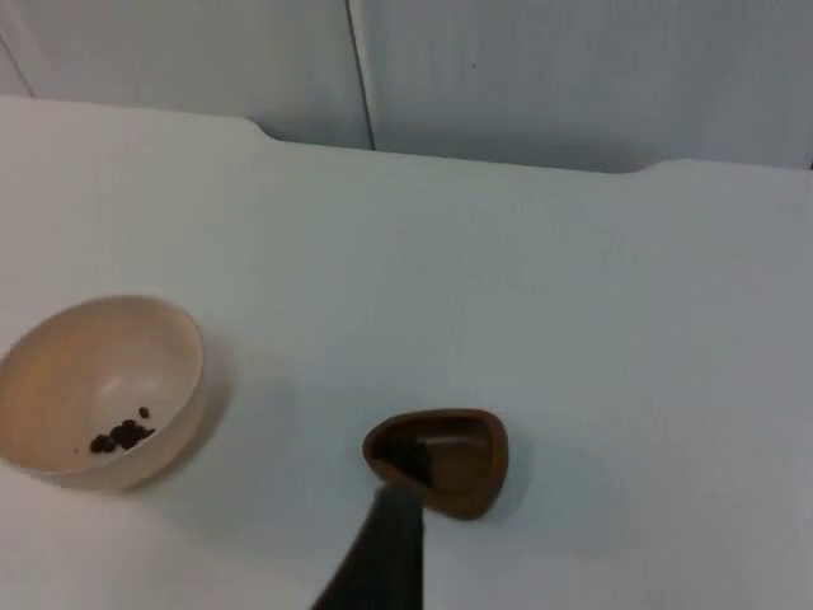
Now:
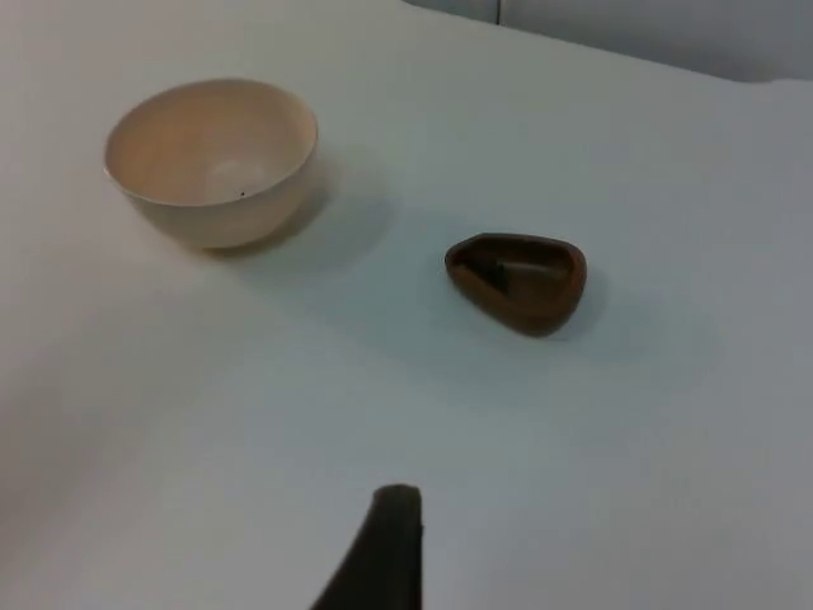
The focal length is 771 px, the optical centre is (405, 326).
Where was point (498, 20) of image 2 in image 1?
[373, 143]
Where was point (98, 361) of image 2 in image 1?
out of view
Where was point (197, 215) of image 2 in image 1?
[92, 472]
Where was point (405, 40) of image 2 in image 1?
[278, 185]
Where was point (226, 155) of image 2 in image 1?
[115, 367]
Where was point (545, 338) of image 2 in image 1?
[479, 520]
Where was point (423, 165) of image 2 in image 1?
[322, 334]
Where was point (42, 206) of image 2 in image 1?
out of view
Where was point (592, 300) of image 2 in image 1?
[518, 463]
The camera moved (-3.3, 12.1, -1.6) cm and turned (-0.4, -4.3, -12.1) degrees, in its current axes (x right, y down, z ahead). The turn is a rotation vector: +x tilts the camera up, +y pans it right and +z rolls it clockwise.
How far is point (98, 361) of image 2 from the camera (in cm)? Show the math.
Match in image 1: out of view, so can't triangulate
Depth by eye ≈ 50.0 cm
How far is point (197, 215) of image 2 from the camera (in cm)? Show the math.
Match in image 1: (92, 472)
Lens distortion: small
With the camera's turn undone = (92, 472) rotated by (0.4, 4.3, 12.1) degrees = (135, 402)
Disparity in y = 402 - 215 = 187 px
Pixels from centre = 402 - 326 = 76 px
Depth = (focal length * move down - pixels from centre * move ahead) / disparity = (771 * 12.1 - 76 * (-1.6)) / 187 = (9329.1 - (-121.6)) / 187 = 9450.7 / 187 = 50.5 cm
